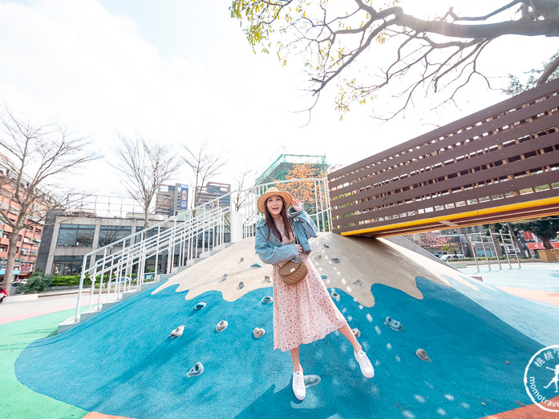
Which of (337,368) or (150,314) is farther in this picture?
(150,314)

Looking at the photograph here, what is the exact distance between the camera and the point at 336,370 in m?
2.52

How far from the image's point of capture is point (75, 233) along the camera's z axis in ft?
91.7

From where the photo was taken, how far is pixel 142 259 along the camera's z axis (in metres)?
6.17

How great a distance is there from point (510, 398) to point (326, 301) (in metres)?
1.93

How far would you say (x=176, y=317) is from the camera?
3.71 metres

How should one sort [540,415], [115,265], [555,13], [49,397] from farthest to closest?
[115,265] > [555,13] > [49,397] > [540,415]

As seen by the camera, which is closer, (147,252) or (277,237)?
(277,237)

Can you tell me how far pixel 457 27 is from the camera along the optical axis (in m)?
3.60

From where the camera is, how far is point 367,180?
519 cm

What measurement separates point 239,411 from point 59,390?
2273mm

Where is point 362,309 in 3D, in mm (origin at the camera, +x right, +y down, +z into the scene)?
(1230, 1470, 3442)

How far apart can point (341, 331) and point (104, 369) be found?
3.02 metres

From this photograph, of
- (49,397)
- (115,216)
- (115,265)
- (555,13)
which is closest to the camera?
(49,397)

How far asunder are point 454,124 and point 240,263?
4591 millimetres

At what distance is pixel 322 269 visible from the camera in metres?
4.22

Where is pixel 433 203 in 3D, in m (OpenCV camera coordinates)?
(2.68, -0.11, 4.06)

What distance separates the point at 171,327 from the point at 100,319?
7.88 ft

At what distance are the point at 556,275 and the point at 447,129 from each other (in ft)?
53.2

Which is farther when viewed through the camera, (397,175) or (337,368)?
(397,175)

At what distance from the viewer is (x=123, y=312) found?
15.1 feet

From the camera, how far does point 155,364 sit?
2852mm

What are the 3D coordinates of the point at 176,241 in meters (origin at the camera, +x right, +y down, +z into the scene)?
(-3.09, 0.97, 7.16)
